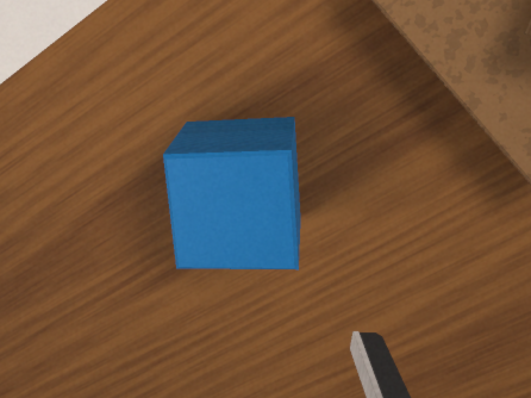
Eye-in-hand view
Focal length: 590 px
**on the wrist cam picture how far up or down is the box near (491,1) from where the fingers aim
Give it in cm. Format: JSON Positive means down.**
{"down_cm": -5.8}

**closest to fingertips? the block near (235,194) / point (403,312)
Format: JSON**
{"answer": "block near (235,194)"}

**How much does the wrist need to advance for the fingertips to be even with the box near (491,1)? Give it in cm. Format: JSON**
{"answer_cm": 7.5}

